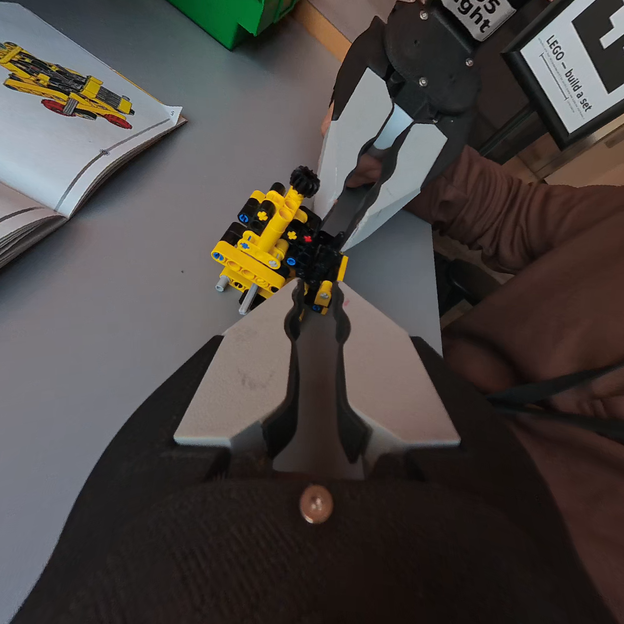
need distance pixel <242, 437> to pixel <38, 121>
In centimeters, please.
17.7 centimeters

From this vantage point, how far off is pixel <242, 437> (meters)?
0.066 meters

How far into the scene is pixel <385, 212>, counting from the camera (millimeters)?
167 millimeters

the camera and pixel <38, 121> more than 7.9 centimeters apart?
Yes

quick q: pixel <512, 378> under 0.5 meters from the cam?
Yes

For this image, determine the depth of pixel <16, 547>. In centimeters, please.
9.1 centimeters

